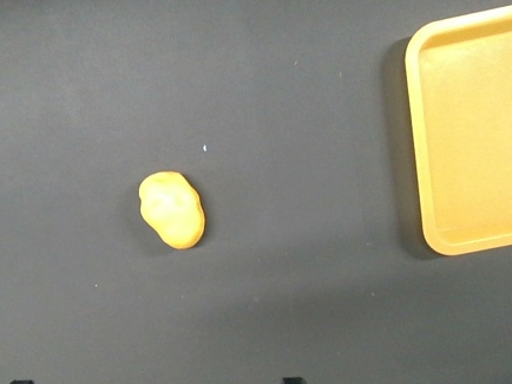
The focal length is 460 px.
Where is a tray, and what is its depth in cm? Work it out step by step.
Pixel: (485, 71)
Endpoints: (482, 12), (506, 245)
Span in pixels = √((506 - 482)² + (245 - 12)²) = 234 px
Physical span ≈ 26.6 cm
Distance from the camera = focal length · physical span / span in pixels = 460 · 26.6 / 234 = 52.3 cm
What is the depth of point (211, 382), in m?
0.612
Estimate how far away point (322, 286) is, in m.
0.583
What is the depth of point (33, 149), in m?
0.554
